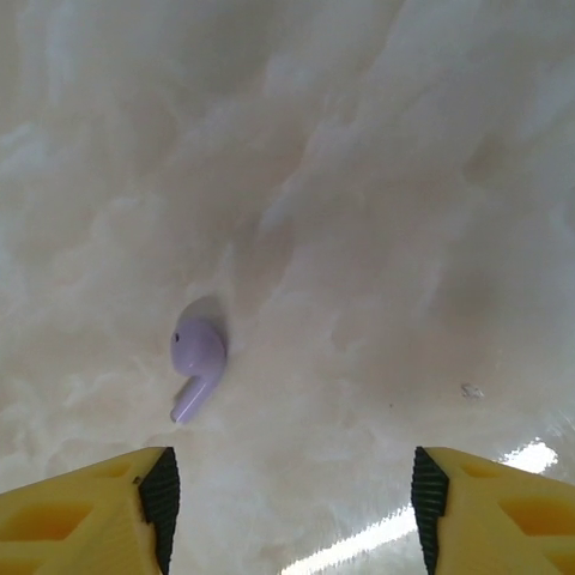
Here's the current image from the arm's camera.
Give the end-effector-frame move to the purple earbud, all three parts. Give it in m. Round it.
Travel 0.03 m left, 0.00 m up and 0.04 m forward.
